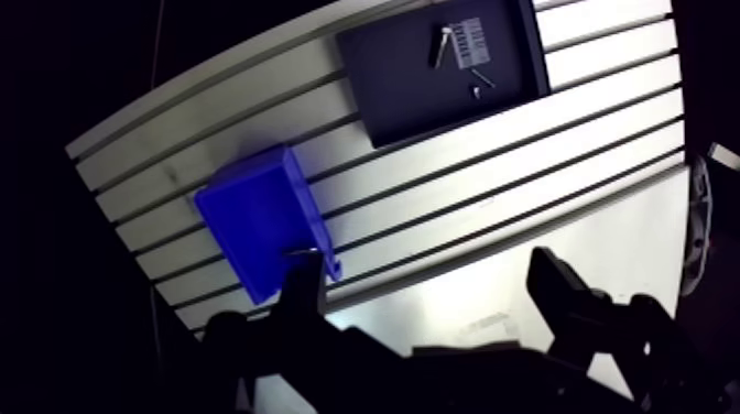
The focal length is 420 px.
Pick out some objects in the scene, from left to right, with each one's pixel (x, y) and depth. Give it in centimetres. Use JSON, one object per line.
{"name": "blue plastic bin", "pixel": [260, 209], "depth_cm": 49.7}
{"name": "black tray", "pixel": [398, 95], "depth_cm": 43.8}

